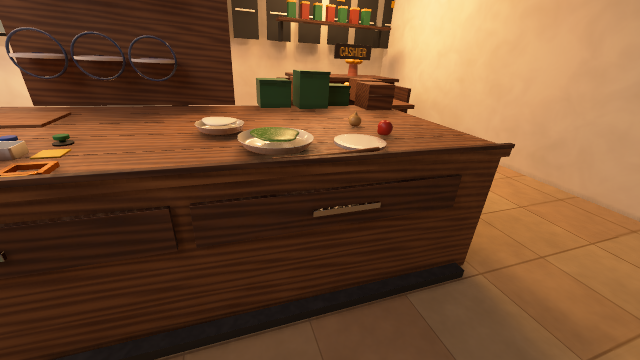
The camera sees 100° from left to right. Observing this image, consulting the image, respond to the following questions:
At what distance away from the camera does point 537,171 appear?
3349 millimetres

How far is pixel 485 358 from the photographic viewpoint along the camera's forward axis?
1.282 m

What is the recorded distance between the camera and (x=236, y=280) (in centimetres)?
128.1

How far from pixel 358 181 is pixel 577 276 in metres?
1.781

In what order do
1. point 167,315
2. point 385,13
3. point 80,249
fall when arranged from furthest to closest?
point 385,13, point 167,315, point 80,249

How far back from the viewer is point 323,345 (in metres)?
1.300

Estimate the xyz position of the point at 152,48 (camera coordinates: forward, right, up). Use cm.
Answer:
(196.3, -122.3, 96.0)

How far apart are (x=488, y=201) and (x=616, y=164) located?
126.3 centimetres

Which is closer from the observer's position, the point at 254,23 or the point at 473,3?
the point at 473,3

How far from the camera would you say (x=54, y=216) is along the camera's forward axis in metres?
0.916

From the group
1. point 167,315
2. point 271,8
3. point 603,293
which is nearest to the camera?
point 167,315

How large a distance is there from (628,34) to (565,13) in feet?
2.173

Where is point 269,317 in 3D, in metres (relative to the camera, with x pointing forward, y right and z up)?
(1.355, -0.255, -0.693)

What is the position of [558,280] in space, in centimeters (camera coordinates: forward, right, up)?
(178.1, 158.1, -66.6)

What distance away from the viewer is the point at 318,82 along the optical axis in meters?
2.259

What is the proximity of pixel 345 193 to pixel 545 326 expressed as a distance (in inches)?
52.82

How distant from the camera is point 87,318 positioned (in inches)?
43.71

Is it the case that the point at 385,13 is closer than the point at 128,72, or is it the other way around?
the point at 128,72

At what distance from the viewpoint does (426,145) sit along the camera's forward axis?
1.487 m

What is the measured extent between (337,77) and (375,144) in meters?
2.926

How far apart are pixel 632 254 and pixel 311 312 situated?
2552 mm

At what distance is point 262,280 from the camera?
1.334 m

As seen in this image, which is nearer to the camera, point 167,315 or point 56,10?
point 167,315
